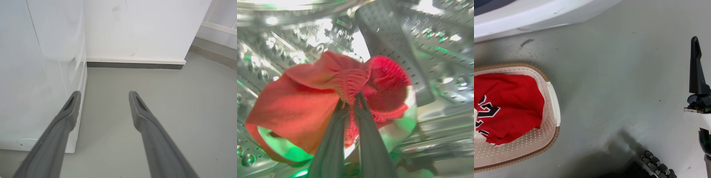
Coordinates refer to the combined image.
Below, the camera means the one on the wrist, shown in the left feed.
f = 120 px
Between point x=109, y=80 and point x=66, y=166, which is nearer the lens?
Point x=66, y=166 is closest.
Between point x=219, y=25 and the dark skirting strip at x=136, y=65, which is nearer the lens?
The dark skirting strip at x=136, y=65 is closest.
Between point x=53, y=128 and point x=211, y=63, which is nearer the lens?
Point x=53, y=128 is closest.
